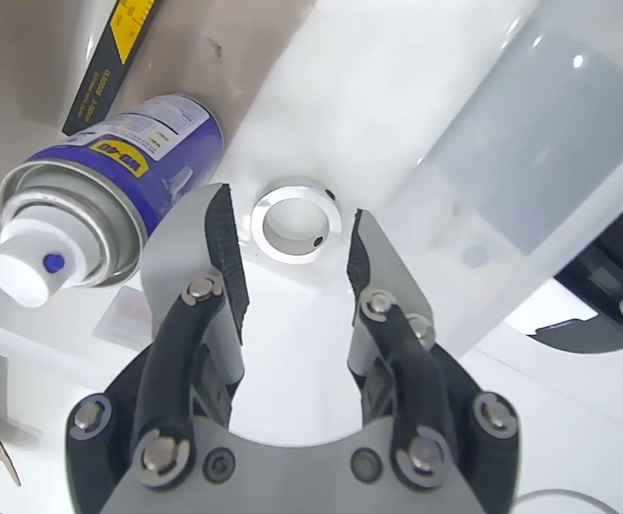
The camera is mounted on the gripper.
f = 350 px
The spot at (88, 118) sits 161 millimeters from the camera.
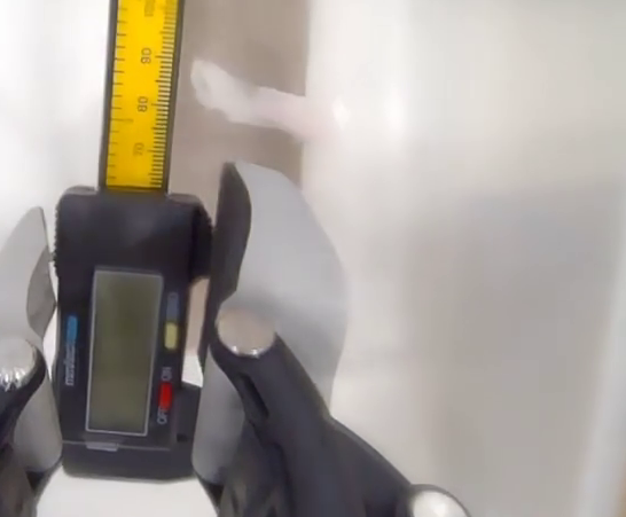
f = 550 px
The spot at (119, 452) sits 114 millimeters from the camera.
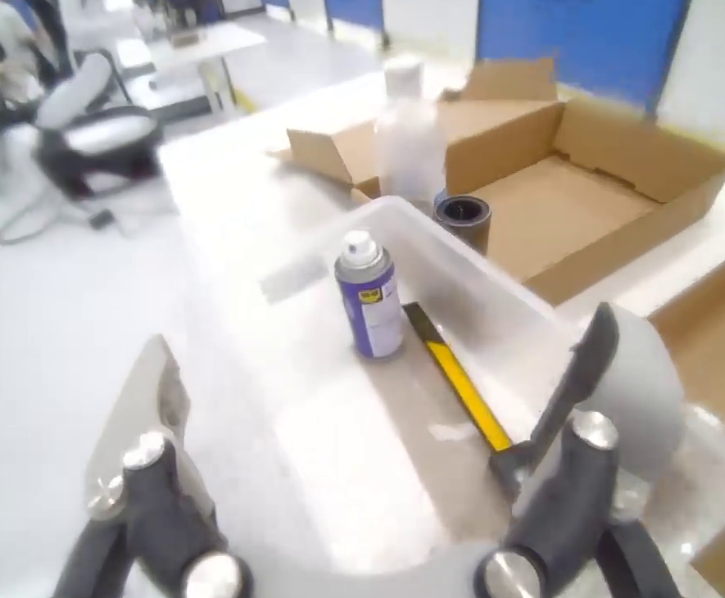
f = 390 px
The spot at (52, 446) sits 1195 millimeters from the camera.
